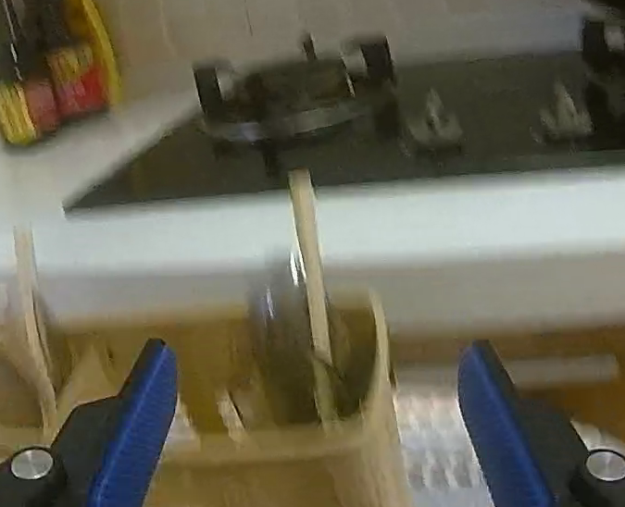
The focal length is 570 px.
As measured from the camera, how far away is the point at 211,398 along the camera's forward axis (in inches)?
9.85

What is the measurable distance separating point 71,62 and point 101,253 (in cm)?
53.8

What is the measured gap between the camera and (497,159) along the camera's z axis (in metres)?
0.379

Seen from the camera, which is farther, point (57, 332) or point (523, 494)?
point (57, 332)

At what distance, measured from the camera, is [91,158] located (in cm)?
62.5

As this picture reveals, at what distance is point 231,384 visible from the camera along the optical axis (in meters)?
0.242

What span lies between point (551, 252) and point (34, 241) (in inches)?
15.06

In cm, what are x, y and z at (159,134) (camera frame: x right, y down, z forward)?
(-17.4, -13.4, 62.2)

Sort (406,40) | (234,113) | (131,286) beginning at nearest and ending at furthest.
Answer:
(131,286), (234,113), (406,40)

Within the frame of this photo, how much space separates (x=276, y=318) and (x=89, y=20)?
805 mm

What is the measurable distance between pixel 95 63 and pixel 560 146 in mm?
728

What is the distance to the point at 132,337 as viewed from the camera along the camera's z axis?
241 millimetres

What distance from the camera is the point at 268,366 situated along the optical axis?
8.54 inches

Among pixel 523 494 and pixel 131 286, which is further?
pixel 131 286

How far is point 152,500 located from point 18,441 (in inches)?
2.12

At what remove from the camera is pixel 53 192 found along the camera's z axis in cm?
53.7

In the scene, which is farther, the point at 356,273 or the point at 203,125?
the point at 203,125

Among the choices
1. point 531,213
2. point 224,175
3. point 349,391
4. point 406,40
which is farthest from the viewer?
point 406,40

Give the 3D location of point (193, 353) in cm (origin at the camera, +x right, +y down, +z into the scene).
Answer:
(-5.1, 4.3, 23.9)

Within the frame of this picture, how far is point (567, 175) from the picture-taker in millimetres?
345

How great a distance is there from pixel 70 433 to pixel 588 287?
273 millimetres

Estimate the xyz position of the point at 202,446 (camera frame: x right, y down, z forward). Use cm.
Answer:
(-3.4, 5.9, 16.5)

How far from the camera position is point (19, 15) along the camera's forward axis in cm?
71.7
